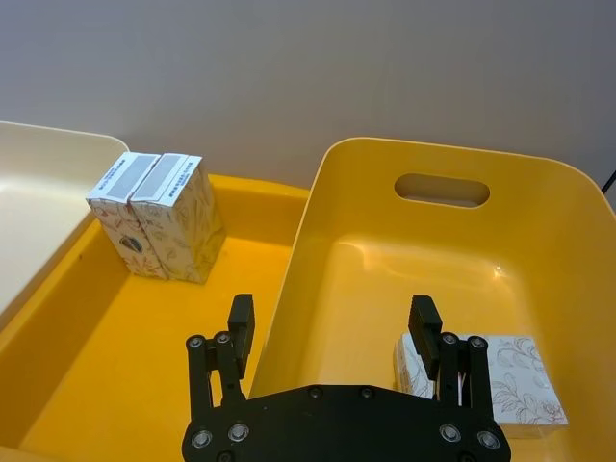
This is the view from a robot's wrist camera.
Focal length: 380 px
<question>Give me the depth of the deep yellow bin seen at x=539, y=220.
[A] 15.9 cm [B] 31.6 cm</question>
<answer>B</answer>
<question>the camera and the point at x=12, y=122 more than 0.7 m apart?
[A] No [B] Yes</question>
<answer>A</answer>
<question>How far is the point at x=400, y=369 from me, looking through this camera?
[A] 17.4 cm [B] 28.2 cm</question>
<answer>B</answer>
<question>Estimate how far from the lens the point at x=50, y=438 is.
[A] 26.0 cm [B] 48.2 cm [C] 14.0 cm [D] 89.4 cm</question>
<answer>A</answer>
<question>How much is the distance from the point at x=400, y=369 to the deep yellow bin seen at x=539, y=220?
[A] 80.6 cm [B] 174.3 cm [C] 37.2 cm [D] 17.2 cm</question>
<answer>D</answer>
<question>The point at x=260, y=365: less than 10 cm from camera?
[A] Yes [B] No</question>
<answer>B</answer>
